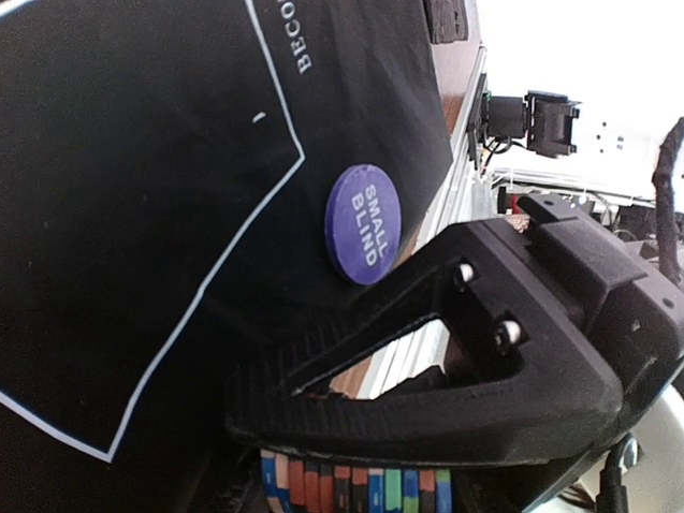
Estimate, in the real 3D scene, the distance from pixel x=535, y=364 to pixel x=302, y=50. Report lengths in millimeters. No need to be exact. Roughly 104 millimeters in a straight line.
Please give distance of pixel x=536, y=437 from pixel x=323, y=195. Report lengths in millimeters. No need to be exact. Looks like 95 millimeters.
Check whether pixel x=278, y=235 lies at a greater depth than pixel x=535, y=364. yes
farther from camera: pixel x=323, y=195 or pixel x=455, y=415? Pixel x=323, y=195 is the farther one.
